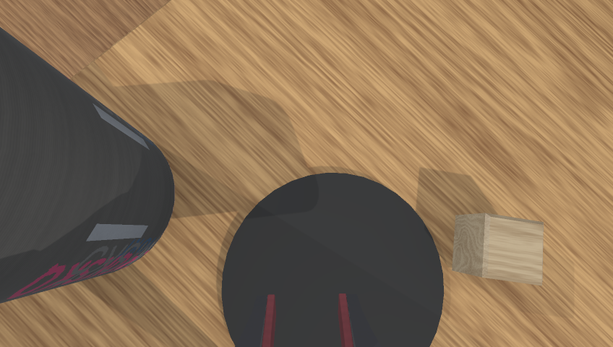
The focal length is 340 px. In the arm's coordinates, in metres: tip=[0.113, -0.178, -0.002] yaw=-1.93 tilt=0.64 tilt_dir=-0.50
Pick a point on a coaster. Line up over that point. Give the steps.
Coaster: at (332, 256)
Where the gripper would land if lowered vertically: (296, 283)
Error right in the picture: about 0.016 m
Error up in the picture: about 0.010 m
Picture right, in the arm's axes = (cos(yaw), sin(yaw)) = (cos(-1.93), sin(-1.93)) = (-0.352, -0.936)
Picture up, in the arm's axes = (-sin(yaw), cos(yaw)) = (0.936, -0.352)
Move = error right * picture right + error up * picture up = 0.016 * (-0.352, -0.936) + 0.010 * (0.936, -0.352) = (0.004, -0.018) m
New position = tip + move = (0.113, -0.178) + (0.004, -0.018) = (0.117, -0.196) m
Distance to move = sqrt(0.004^2 + (-0.018)^2) = 0.018 m
Lined up already (within 0.02 m)? 0.018 < 0.02, so yes
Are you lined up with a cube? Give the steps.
Cube: at (499, 247)
Where the gripper would land if lowered vertically: (296, 283)
Error right in the picture: about 0.081 m
Error up in the picture: about 0.014 m
Picture right, in the arm's axes = (cos(yaw), sin(yaw)) = (cos(-1.93), sin(-1.93)) = (-0.352, -0.936)
Picture up, in the arm's axes = (-sin(yaw), cos(yaw)) = (0.936, -0.352)
Move = error right * picture right + error up * picture up = 0.081 * (-0.352, -0.936) + 0.014 * (0.936, -0.352) = (-0.015, -0.081) m
New position = tip + move = (0.113, -0.178) + (-0.015, -0.081) = (0.098, -0.259) m
Distance to move = sqrt((-0.015)^2 + (-0.081)^2) = 0.082 m
Lined up (within 0.02 m)? 0.082 >= 0.02, so no
